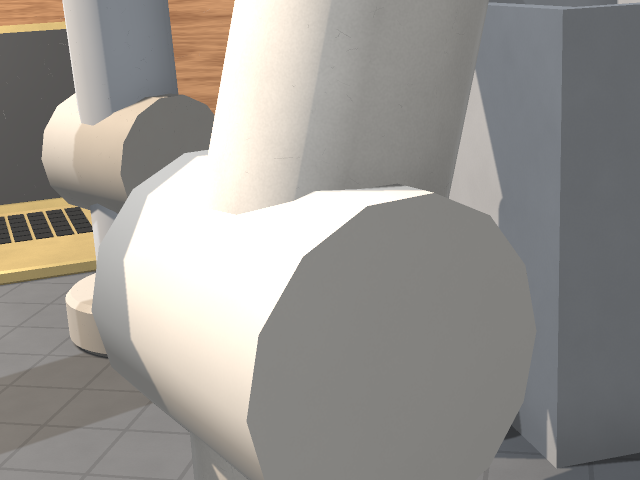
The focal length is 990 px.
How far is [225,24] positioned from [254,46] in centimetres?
91.8

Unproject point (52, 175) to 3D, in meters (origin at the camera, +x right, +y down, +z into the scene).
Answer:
(-0.182, -0.044, 0.674)

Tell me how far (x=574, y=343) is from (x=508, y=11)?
0.534ft

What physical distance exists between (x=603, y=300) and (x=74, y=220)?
2.084 ft

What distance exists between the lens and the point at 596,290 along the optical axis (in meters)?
0.468

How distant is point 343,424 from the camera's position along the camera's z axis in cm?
26.8

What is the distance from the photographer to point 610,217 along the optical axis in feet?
1.509

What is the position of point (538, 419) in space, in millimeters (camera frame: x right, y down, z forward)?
(110, 91, 500)

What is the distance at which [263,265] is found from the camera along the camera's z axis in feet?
0.853

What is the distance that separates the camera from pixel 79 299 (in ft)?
2.192

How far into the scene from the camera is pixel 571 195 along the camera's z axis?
1.482 ft

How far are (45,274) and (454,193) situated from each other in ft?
1.342

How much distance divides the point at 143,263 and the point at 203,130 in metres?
0.353

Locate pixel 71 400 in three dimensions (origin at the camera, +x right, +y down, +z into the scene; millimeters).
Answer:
(-149, 96, 595)

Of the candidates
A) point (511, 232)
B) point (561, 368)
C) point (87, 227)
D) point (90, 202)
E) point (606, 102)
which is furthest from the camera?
point (87, 227)

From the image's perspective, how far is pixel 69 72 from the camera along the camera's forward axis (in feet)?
3.526

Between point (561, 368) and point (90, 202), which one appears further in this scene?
point (90, 202)

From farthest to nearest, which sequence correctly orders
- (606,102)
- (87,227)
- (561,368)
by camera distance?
(87,227) > (561,368) > (606,102)

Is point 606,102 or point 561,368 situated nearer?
point 606,102

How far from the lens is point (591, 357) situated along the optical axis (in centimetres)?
47.6

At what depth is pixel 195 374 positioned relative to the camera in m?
0.274

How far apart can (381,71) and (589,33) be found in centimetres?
19.5
